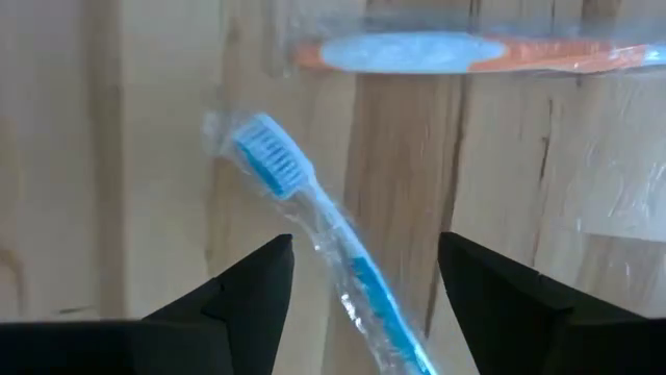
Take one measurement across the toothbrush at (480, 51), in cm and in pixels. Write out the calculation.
Real size ≈ 1.2 cm
Endpoints: (480, 35), (480, 72)
Size in the image = 72 - 35 = 37 px
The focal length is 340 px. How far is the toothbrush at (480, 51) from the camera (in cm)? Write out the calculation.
Depth = focal length × real size / size in the image = 340 × 1.2 / 37 = 11.0 cm
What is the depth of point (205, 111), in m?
0.124
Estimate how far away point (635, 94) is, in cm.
12.0
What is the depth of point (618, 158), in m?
0.125
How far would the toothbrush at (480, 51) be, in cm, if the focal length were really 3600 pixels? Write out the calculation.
Depth = focal length × real size / size in the image = 3600 × 1.2 / 37 = 116.8 cm
